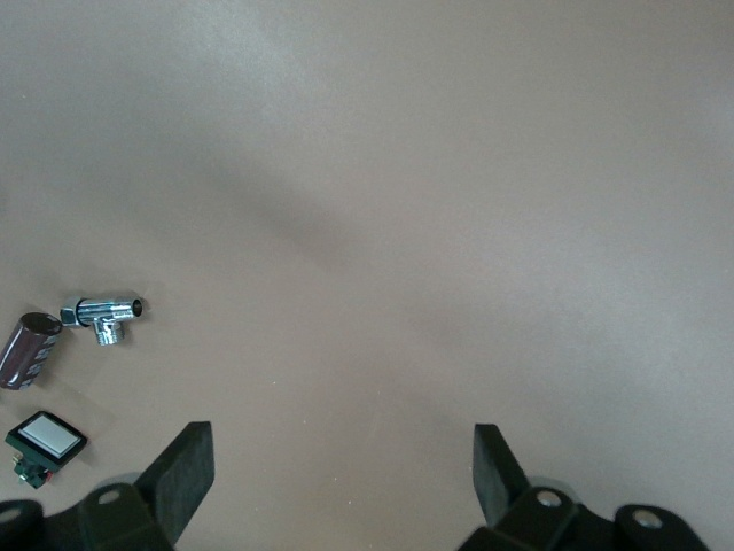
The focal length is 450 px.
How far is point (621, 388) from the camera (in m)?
0.355
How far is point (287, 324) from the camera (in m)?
0.363
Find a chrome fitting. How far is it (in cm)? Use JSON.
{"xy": [106, 315], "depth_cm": 35.1}
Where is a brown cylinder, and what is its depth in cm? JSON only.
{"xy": [31, 341], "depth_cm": 35.4}
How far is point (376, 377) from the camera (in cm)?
36.6
